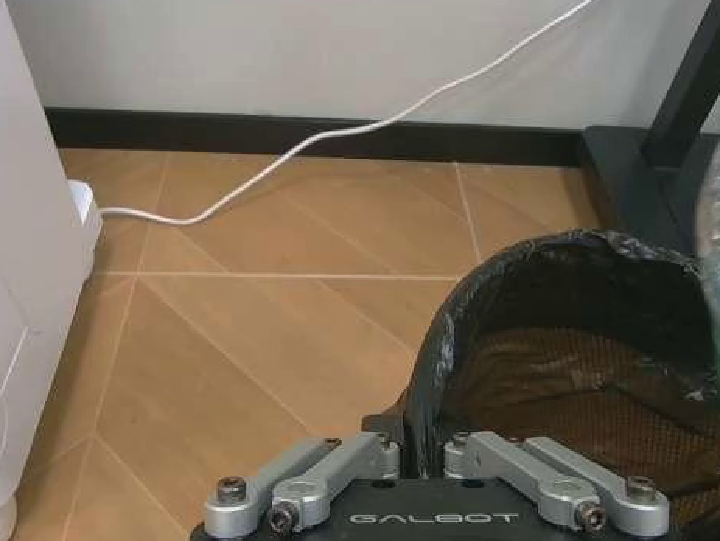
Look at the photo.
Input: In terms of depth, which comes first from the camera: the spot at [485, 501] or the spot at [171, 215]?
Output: Between the spot at [485, 501] and the spot at [171, 215], the one more in the foreground is the spot at [485, 501].
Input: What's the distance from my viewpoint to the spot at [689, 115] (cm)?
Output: The camera's distance to the spot at [689, 115] comes out to 71.2 cm.
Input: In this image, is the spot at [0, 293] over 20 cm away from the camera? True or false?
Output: True
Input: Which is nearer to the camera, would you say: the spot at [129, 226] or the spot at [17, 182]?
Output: Of the spot at [129, 226] and the spot at [17, 182], the one in front from the camera's view is the spot at [17, 182].
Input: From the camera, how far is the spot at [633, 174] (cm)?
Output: The z-distance from the camera to the spot at [633, 174] is 75.3 cm.
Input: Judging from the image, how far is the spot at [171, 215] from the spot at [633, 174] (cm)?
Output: The vector from the spot at [171, 215] to the spot at [633, 174] has a length of 57.9 cm.
